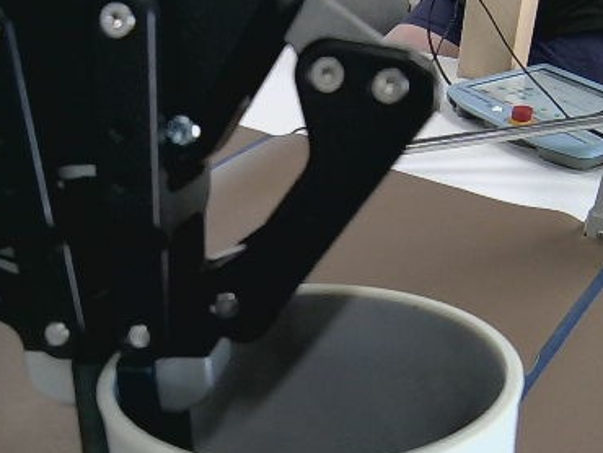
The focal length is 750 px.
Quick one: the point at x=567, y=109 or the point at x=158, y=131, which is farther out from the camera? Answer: The point at x=567, y=109.
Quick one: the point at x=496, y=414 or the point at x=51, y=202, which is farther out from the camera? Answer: The point at x=51, y=202.
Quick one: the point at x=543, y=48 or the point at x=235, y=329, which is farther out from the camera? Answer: The point at x=543, y=48.
